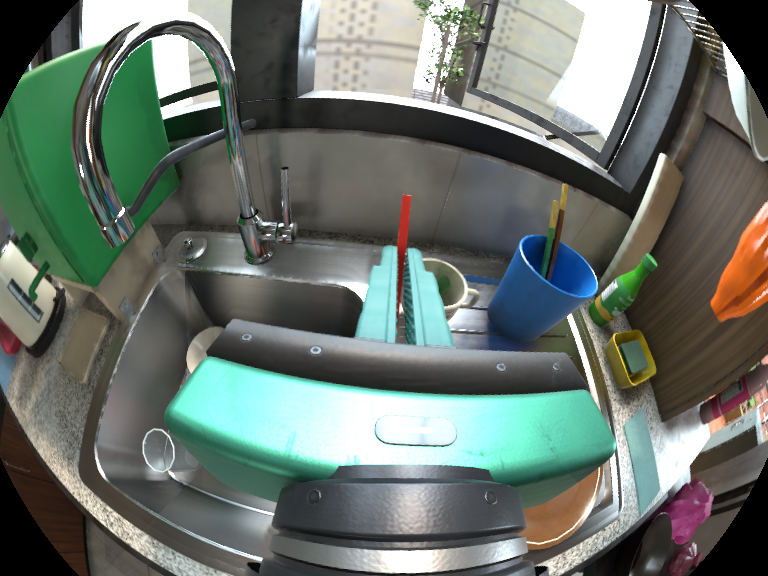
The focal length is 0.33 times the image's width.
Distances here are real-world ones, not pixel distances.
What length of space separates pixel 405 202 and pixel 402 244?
0.129 feet

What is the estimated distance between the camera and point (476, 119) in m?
0.31

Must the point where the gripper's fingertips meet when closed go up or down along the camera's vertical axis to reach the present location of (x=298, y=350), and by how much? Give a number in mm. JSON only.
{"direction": "down", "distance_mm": 41}

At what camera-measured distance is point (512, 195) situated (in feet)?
1.20

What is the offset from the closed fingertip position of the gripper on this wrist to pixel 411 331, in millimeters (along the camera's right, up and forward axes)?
(-1, -43, -90)

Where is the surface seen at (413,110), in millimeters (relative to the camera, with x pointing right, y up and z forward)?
(42, 253, 298)

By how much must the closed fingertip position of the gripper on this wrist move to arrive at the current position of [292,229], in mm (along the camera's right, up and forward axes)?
(-144, 61, 131)

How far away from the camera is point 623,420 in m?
0.26

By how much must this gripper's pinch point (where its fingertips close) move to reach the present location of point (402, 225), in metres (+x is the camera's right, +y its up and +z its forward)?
(0.002, 0.031, 0.006)

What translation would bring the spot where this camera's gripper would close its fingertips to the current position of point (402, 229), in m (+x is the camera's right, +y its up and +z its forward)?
(0.002, 0.028, 0.005)

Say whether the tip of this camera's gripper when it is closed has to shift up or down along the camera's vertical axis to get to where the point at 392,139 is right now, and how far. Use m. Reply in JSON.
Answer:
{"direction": "up", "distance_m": 0.187}

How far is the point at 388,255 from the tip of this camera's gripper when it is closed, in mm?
29

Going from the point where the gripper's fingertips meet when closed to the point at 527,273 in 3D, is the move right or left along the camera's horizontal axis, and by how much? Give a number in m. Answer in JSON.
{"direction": "right", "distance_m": 0.155}

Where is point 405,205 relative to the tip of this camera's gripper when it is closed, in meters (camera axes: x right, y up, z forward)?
(0.005, 0.050, 0.008)

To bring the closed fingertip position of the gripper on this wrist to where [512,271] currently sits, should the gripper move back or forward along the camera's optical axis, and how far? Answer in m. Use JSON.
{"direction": "forward", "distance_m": 0.087}

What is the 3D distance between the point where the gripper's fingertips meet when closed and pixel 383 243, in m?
0.24

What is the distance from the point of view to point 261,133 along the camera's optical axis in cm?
29.9

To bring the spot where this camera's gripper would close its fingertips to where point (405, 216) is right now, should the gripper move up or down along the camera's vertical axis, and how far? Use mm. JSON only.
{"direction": "up", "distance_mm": 40}
